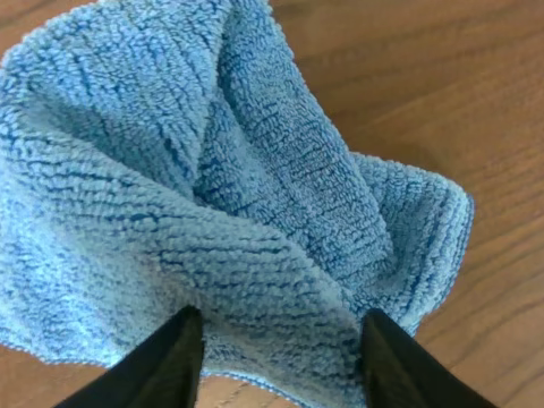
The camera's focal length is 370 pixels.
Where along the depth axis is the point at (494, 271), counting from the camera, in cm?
14.5 cm
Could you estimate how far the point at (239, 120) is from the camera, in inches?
5.0 in
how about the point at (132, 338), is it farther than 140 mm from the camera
no
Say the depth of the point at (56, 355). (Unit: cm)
11.7 cm
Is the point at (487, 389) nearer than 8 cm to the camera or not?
no
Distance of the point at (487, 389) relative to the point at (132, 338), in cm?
13.3 cm
